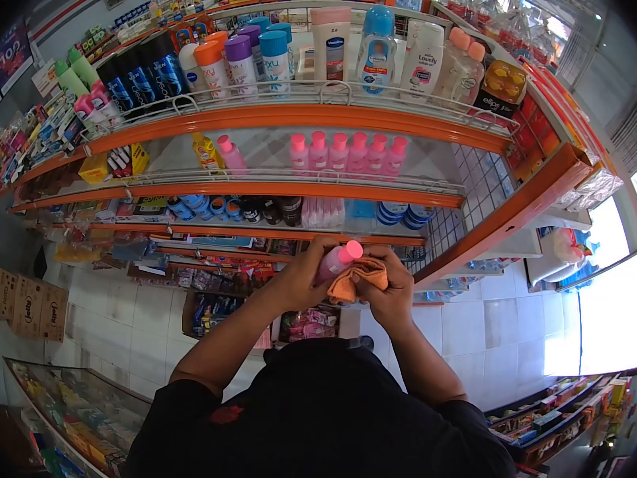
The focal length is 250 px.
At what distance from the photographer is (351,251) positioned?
31.5 cm

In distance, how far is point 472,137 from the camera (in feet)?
1.059

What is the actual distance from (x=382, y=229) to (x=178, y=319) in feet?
5.325

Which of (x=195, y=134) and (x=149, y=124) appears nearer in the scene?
(x=149, y=124)

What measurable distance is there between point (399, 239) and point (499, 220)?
0.350m

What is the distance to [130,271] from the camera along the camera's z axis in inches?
60.91

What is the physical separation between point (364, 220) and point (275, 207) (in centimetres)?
26.7

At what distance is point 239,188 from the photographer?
60.6 centimetres

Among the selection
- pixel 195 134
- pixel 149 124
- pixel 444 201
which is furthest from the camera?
pixel 444 201

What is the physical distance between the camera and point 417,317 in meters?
1.530

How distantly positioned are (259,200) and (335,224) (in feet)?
0.762

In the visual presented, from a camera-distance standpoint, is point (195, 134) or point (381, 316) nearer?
point (381, 316)

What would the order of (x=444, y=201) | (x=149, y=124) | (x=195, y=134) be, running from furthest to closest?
(x=444, y=201), (x=195, y=134), (x=149, y=124)

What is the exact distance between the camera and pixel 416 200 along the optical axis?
0.532 meters

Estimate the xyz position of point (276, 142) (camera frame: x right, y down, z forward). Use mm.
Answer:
(-98, -227, 542)

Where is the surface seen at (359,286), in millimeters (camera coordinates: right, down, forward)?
(59, 68, 343)

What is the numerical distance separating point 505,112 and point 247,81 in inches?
16.23

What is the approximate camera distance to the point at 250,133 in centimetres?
56.0

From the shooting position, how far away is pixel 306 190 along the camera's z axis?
570 millimetres

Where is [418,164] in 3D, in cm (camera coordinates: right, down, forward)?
(23.4, -17.4, 52.2)

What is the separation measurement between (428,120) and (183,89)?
400 millimetres

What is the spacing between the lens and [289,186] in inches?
22.50
